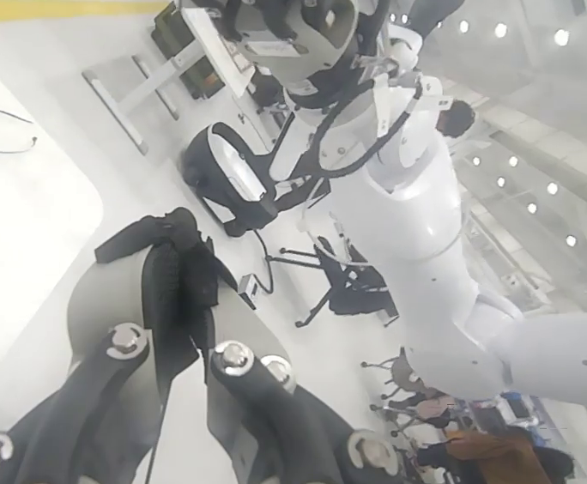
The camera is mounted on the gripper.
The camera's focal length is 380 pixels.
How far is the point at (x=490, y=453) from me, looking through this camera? 3.15 metres
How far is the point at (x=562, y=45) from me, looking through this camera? 5.75 metres
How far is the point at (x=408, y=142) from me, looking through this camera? 0.35 metres
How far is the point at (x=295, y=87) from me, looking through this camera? 0.29 metres
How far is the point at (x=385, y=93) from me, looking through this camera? 0.30 metres
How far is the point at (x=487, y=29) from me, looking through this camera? 6.43 metres
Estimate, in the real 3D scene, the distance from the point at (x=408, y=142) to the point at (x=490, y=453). 3.45 metres
